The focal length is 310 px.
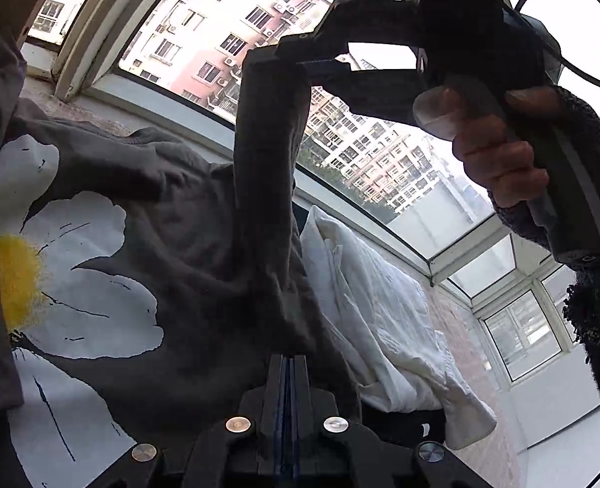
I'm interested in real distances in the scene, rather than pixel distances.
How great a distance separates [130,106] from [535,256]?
1.384 meters

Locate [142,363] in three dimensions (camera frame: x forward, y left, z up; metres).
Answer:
(0.132, 0.081, -0.059)

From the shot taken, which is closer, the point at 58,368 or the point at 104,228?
the point at 58,368

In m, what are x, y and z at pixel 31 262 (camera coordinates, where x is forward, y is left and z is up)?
(0.113, 0.139, -0.004)

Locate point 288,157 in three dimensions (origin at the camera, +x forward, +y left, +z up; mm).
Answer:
(172, 6, 50)

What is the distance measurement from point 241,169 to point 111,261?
3.71 inches

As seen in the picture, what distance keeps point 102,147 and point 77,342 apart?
133mm

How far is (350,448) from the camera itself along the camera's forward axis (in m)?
0.064

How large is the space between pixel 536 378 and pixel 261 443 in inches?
62.83

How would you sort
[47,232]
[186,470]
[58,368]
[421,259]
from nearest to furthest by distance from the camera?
[186,470], [58,368], [47,232], [421,259]

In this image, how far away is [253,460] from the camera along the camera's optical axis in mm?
63

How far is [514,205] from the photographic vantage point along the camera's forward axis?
136 millimetres

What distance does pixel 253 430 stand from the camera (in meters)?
0.073

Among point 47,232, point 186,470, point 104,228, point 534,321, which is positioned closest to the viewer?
point 186,470

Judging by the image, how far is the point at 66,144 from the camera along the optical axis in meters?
0.145

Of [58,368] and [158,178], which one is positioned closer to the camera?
[58,368]

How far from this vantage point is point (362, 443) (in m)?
0.065

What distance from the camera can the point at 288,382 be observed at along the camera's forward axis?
0.107 meters

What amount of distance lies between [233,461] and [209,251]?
15.9 centimetres

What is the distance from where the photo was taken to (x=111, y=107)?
242 millimetres

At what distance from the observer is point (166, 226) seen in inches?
7.80

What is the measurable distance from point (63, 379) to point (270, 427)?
0.104 metres

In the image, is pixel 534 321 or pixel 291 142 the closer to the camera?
pixel 291 142
